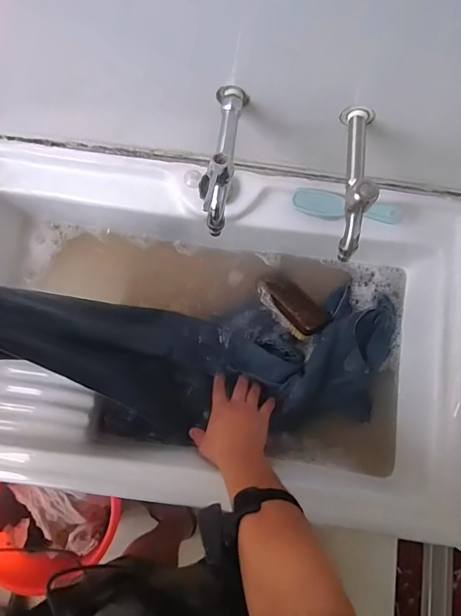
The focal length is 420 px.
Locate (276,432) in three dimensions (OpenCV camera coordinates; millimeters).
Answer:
(75, 205, 697)

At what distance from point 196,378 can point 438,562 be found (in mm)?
1212

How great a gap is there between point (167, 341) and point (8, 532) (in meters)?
0.799

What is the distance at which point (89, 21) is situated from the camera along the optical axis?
3.974 feet

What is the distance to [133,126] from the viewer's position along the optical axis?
137.1 centimetres

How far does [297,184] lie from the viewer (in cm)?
65.2

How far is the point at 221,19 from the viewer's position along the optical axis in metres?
1.319

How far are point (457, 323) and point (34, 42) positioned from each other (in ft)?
4.103

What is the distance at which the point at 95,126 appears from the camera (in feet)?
4.395

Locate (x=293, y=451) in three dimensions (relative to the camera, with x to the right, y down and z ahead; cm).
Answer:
(10.5, 24.0, 70.6)

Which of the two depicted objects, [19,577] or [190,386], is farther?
[19,577]

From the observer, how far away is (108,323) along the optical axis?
0.608 metres

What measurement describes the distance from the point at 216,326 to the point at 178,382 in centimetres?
11.4

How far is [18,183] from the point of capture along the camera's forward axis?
67.4cm

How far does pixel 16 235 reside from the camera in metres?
0.714

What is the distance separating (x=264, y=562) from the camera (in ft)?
1.340

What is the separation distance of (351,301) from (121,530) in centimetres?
100.4

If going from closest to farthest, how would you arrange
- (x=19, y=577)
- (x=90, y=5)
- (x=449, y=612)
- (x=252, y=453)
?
(x=252, y=453)
(x=19, y=577)
(x=90, y=5)
(x=449, y=612)

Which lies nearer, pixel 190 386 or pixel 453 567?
pixel 190 386

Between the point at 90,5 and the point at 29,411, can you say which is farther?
the point at 90,5

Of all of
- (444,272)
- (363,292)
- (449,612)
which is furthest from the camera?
(449,612)

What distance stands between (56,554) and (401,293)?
1.056 metres

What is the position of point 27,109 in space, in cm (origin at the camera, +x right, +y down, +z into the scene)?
(-56.3, -54.9, 117.0)
